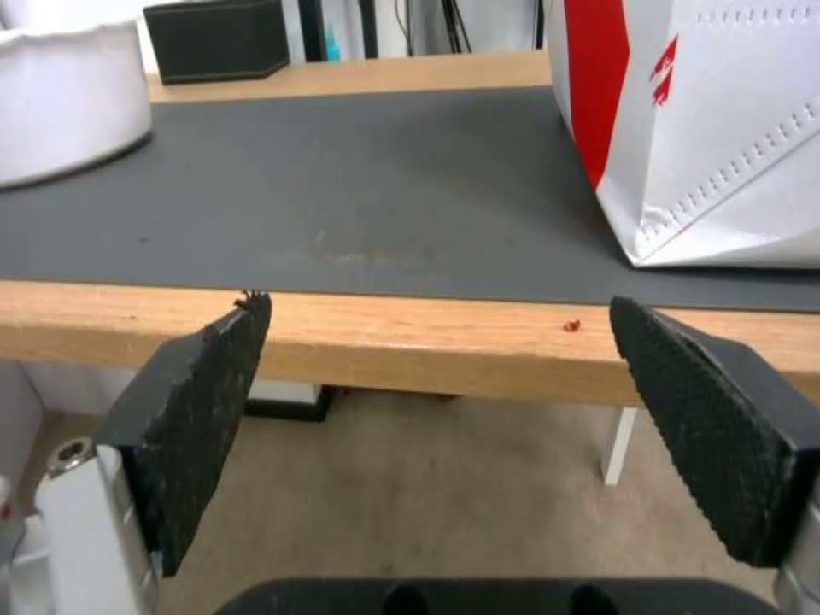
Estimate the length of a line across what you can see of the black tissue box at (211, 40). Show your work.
Physical size ≈ 22.5 cm
Opposite edges: (153, 44), (285, 36)
Apparent size = √((285 - 153)² + (44 - 36)²) = 132 px
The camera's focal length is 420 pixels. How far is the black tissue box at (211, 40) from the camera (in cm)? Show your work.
Distance from the camera = focal length · physical size / apparent size = 420 · 22.5 / 132 = 71.6 cm
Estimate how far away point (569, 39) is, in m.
0.317
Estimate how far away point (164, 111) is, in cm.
59.7
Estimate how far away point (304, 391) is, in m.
1.271
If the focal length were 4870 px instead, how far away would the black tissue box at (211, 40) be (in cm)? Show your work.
Distance from the camera = focal length · physical size / apparent size = 4870 · 22.5 / 132 = 830.1 cm
